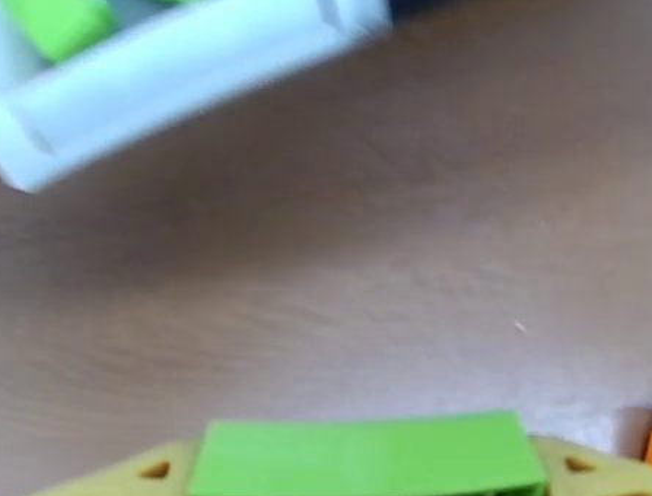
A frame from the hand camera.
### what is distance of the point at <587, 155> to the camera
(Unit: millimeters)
In this image, the depth of the point at <587, 155> is roughly 198 mm.

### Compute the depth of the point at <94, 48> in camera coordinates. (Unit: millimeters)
The estimated depth of the point at <94, 48> from the camera is 162 mm.

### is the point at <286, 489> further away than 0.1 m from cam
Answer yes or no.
No

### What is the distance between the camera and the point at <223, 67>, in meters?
The camera is separated from the point at <223, 67> by 0.158 m.

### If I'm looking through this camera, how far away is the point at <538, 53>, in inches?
Looking through the camera, the point at <538, 53> is about 7.8 in away.

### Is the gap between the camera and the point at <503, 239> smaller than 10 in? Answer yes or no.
Yes

